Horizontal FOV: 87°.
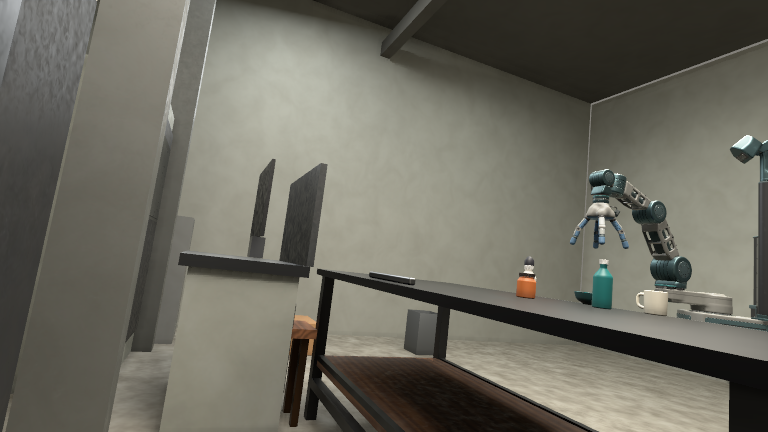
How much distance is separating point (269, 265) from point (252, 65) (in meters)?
3.575

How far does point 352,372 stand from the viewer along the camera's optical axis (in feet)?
6.884

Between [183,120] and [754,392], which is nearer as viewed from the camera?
[754,392]

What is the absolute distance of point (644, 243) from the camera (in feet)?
20.024

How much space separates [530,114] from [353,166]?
3.231 m

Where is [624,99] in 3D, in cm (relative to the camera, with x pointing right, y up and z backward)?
(402.7, 195.1, -679.6)

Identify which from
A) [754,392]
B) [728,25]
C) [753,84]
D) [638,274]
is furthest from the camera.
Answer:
[638,274]

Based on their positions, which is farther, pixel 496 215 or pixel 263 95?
pixel 496 215

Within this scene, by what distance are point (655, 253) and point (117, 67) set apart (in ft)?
8.147

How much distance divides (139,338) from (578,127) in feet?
22.963

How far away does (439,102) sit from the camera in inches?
232.56

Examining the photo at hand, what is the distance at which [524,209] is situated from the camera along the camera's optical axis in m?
6.420

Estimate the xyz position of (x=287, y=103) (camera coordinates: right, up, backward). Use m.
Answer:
(-1.190, 1.388, -5.006)

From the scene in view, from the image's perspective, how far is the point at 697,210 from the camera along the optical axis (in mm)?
5510

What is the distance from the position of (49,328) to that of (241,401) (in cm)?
89.0

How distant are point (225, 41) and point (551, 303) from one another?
476.0 centimetres

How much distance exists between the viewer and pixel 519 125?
649.3cm

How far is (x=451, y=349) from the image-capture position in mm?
4992

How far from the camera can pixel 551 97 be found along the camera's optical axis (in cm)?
681.7

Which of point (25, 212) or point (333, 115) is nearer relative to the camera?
point (25, 212)

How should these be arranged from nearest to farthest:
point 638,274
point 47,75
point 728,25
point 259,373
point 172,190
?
1. point 47,75
2. point 259,373
3. point 172,190
4. point 728,25
5. point 638,274

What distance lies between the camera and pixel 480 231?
605.0 centimetres

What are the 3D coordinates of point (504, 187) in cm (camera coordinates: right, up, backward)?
(186.7, 44.2, -628.7)
